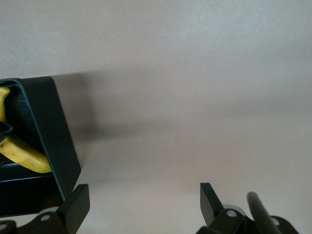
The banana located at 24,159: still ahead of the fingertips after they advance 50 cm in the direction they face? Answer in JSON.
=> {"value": false}
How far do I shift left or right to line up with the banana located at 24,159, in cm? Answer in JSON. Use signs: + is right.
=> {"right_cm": -24.9}
